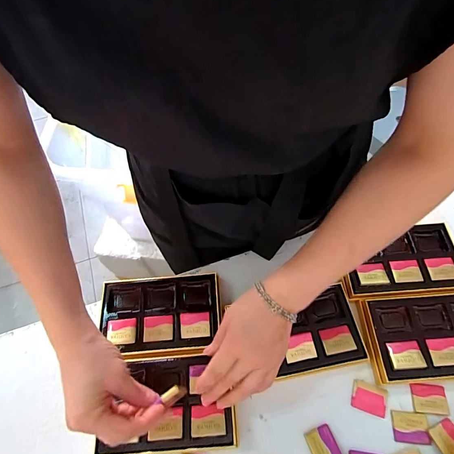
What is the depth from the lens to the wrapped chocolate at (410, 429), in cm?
37.1
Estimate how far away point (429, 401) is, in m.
0.385
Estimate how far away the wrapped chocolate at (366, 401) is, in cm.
39.1
